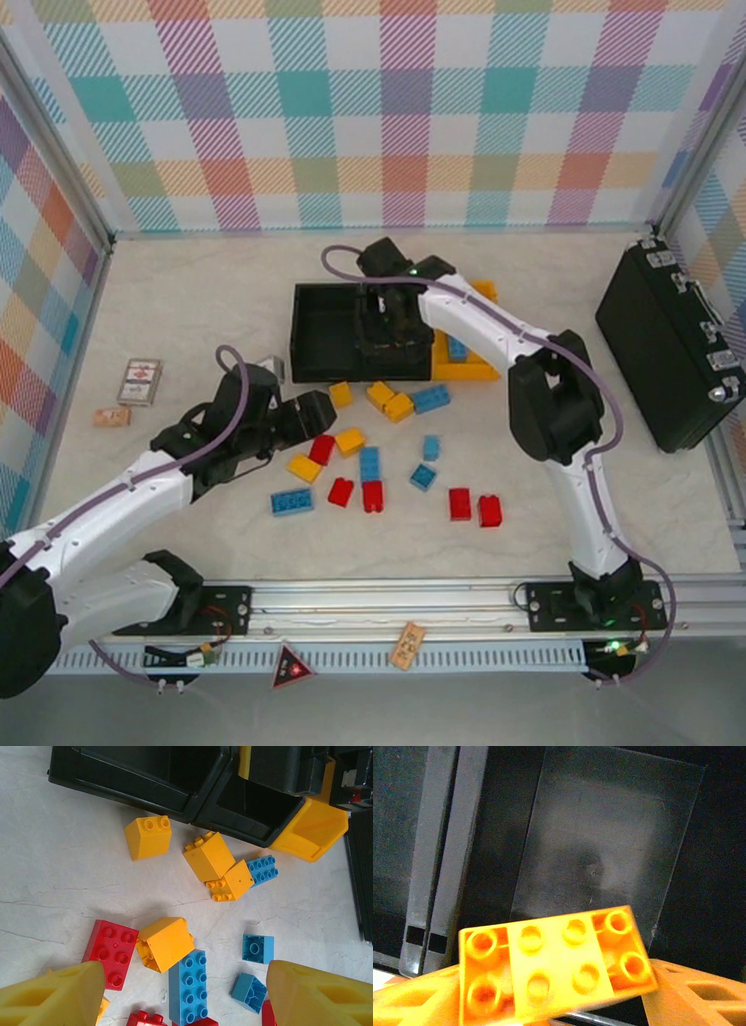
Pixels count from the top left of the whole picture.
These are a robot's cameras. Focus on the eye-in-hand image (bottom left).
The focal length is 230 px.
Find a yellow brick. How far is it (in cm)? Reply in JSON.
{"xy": [166, 944], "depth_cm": 18.8}
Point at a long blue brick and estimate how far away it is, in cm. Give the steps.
Location: (187, 985)
Edges: (168, 988), (206, 987)
Apparent size = √((206 − 168)² + (988 − 987)²) = 38 px
Physical size ≈ 3.7 cm
Distance = focal length × physical size ÷ apparent size = 230 × 3.7 ÷ 38 = 22.4 cm
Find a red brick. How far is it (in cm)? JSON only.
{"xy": [111, 953], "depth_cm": 17.3}
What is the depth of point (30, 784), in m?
0.170
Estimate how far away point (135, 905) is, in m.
0.209
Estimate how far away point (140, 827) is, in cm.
18.8
